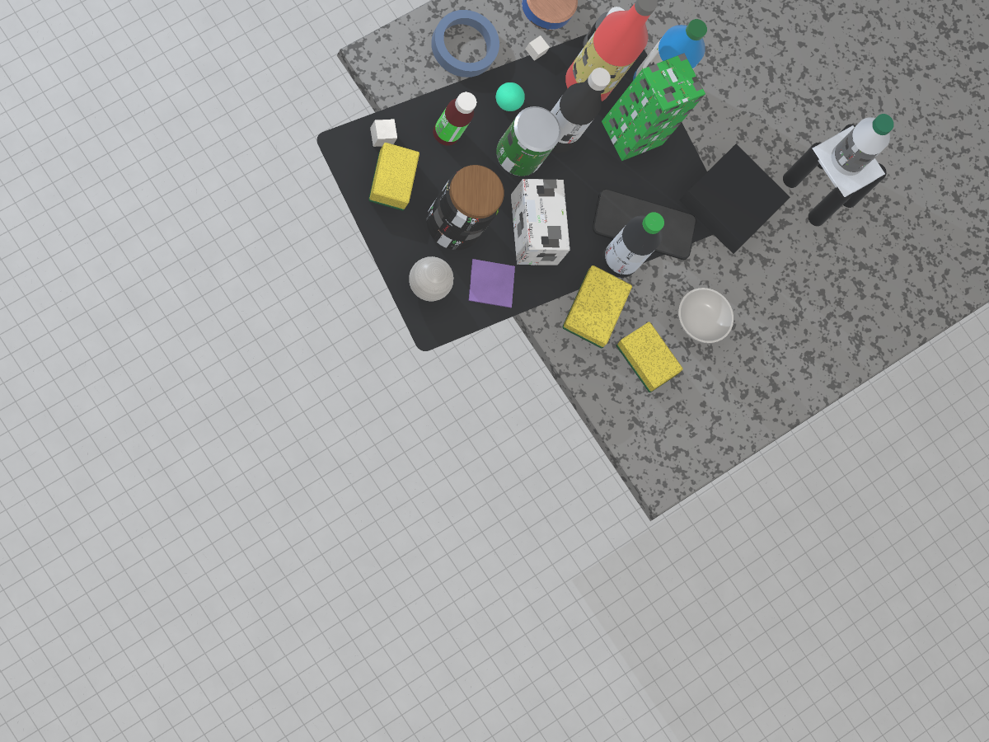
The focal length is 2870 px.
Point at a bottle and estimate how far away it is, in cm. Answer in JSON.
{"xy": [579, 108], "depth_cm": 433.7}
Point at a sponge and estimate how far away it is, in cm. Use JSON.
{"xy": [597, 307], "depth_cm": 439.2}
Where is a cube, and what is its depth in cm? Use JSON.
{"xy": [537, 48], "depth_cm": 450.0}
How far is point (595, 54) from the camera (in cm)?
438.8
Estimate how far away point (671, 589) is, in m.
5.135
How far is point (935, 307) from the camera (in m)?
4.576
